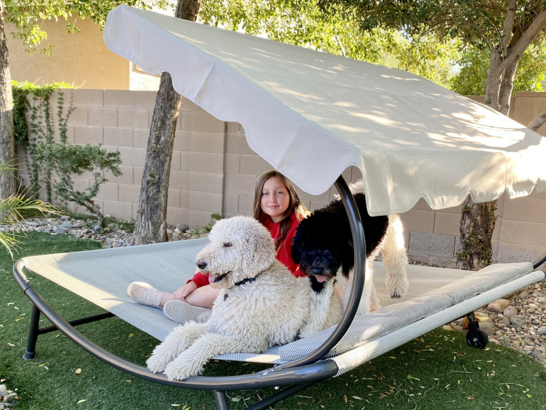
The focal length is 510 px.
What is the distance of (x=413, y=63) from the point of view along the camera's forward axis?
7353 millimetres

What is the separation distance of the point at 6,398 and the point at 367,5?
4195 millimetres

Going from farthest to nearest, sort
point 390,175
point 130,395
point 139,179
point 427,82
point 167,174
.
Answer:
point 139,179 > point 167,174 > point 427,82 > point 130,395 > point 390,175

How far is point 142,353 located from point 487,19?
3573 mm

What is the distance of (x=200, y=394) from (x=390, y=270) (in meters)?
1.34

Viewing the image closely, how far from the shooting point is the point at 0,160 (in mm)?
6707

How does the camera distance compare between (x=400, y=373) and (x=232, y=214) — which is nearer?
(x=400, y=373)

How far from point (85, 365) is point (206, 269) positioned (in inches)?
56.5

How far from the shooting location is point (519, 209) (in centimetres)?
494

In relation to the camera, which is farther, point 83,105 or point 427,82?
point 83,105

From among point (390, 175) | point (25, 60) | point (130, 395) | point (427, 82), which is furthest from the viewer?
point (25, 60)

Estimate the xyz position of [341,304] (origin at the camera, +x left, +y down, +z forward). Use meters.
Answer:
(-0.33, 0.47, 2.43)

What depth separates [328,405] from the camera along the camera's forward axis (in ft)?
8.95

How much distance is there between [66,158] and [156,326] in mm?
4110

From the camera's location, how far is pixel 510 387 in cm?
297

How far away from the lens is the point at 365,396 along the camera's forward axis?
9.30 ft

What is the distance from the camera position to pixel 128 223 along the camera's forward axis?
670 cm

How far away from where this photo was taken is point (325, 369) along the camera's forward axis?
1.85 metres

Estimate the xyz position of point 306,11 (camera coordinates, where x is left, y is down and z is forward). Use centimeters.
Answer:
(-44, -252, 676)

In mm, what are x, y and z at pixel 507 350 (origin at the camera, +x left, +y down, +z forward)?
(-1622, 1005, 3493)

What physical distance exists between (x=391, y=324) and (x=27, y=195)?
662 cm

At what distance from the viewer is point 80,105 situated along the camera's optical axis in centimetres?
701

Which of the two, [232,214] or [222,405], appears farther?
[232,214]
